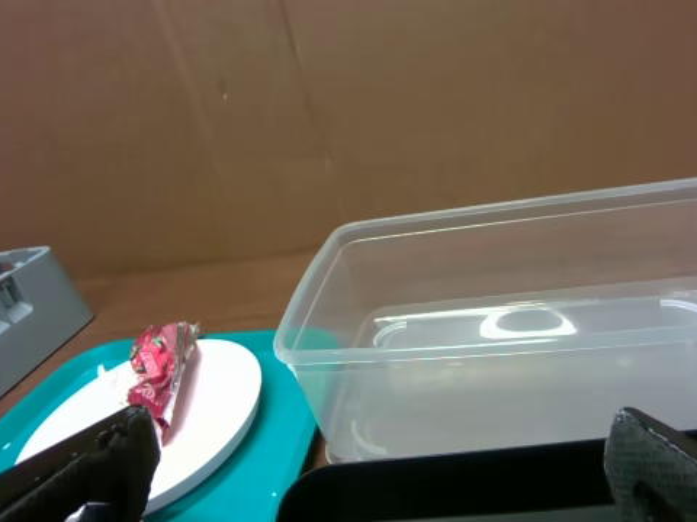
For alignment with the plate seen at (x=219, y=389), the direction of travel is left.
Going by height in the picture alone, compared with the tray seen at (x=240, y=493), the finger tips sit higher.
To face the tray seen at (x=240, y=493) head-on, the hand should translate 93 millimetres left and 200 millimetres down.
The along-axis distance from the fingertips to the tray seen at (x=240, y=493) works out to 146 millimetres.
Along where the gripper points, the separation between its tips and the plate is 243 millimetres.
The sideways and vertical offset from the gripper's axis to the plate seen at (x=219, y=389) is 136 millimetres left and 194 millimetres down.
